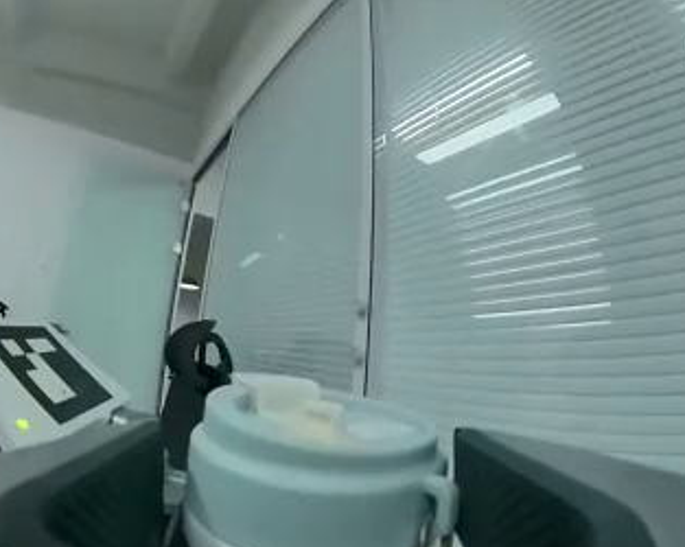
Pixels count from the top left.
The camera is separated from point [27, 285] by 62.6 inches.
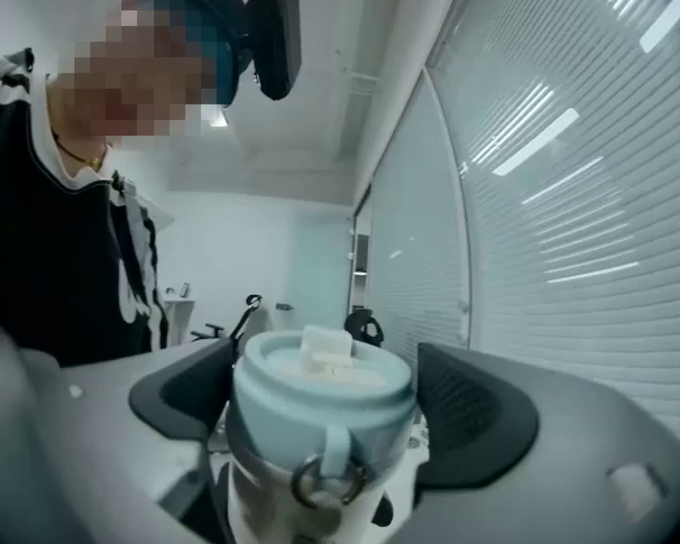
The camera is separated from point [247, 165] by 102.9 inches.
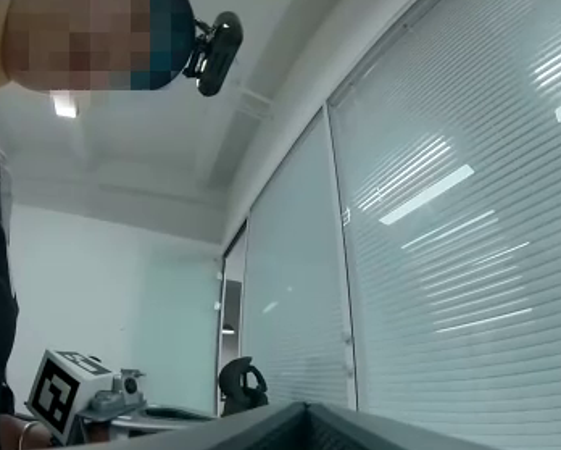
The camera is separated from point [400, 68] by 33.4 inches.
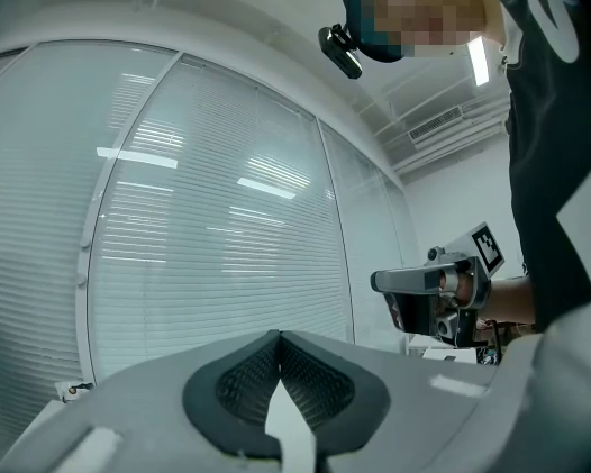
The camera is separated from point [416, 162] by 94.8 inches.
